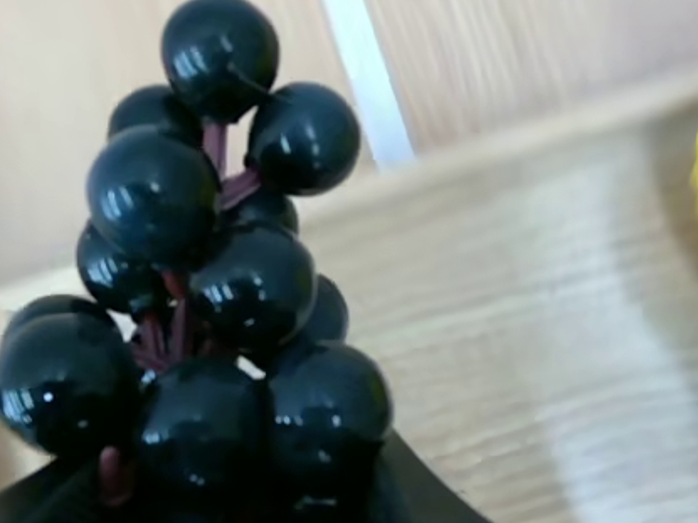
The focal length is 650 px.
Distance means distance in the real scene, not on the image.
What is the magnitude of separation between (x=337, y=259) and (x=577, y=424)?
0.268 ft

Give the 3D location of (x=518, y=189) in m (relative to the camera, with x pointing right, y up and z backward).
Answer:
(0.048, 0.020, -0.187)

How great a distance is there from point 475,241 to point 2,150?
16.4 centimetres

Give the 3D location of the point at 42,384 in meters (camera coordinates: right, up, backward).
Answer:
(-0.044, -0.018, -0.092)

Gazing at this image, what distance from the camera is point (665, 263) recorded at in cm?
18.1

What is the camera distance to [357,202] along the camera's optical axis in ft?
0.588

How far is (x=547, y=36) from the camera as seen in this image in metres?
0.199

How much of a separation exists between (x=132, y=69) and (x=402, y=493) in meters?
0.181

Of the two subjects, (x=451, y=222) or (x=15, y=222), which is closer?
(x=451, y=222)

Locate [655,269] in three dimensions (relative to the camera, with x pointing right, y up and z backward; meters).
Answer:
(0.084, -0.002, -0.181)

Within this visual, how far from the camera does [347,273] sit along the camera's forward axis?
193 millimetres

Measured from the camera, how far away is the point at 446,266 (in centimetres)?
18.9

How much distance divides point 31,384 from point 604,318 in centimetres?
14.7

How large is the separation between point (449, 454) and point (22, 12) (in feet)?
0.677

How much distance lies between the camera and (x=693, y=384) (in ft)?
0.583

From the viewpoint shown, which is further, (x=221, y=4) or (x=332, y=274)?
(x=332, y=274)

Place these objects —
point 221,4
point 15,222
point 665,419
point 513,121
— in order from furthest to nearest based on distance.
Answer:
point 15,222 > point 513,121 > point 665,419 > point 221,4

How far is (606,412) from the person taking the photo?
0.591 feet

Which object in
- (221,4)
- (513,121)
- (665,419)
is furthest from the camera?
(513,121)

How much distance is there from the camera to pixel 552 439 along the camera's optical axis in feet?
0.596

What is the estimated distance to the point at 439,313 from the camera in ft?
0.618

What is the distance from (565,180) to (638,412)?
6.7cm
